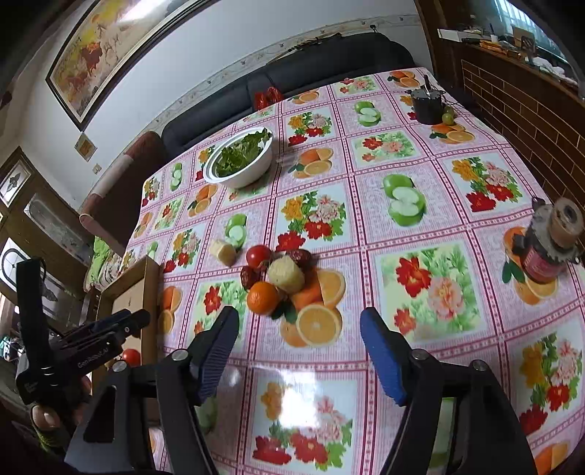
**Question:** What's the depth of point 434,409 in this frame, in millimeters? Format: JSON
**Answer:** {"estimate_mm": 46}

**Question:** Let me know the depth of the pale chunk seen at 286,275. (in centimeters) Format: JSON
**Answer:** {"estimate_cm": 22.2}

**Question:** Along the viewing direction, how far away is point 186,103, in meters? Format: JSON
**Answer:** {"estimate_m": 1.343}

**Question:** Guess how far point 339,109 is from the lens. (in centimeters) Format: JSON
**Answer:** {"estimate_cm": 39.6}

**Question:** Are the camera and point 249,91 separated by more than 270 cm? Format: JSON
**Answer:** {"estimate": false}

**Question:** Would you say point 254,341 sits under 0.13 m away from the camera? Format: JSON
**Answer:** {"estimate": false}

